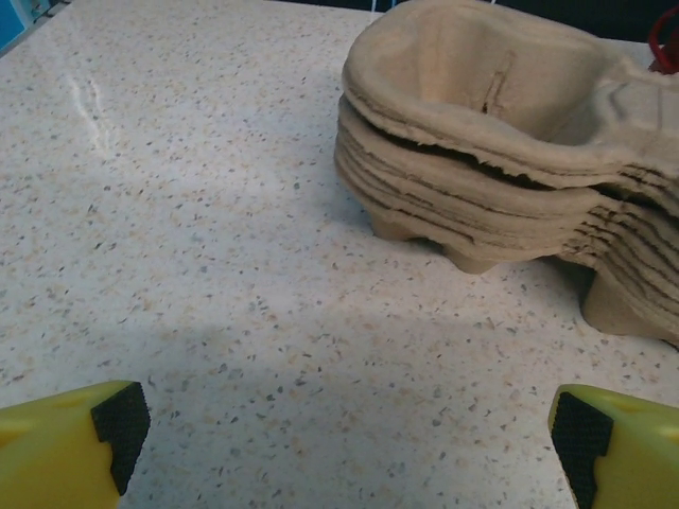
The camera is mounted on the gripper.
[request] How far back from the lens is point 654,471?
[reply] 0.063 meters, roughly.
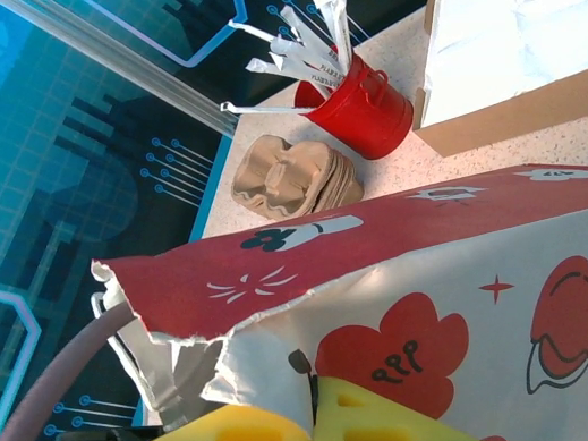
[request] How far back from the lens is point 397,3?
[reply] 0.659 meters, roughly.
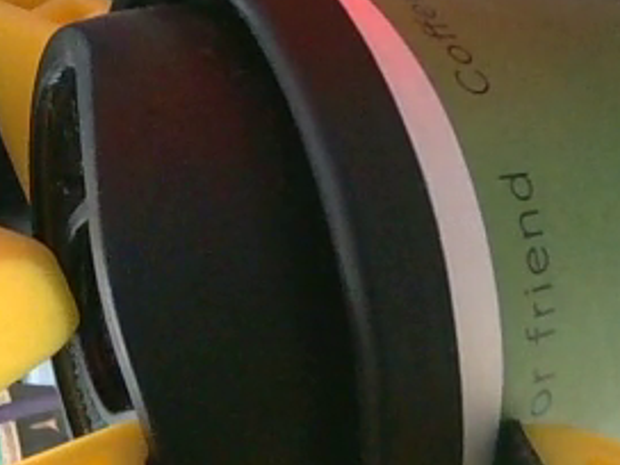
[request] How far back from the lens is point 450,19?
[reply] 0.102 meters, roughly.
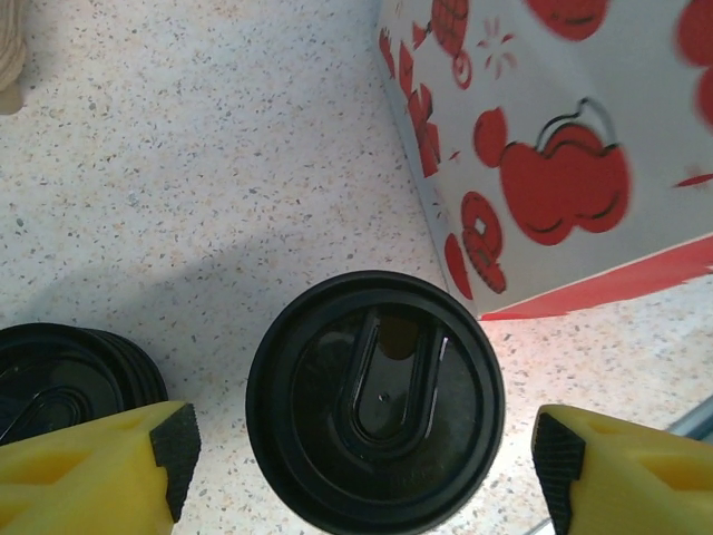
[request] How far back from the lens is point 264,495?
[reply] 0.233 meters, roughly.
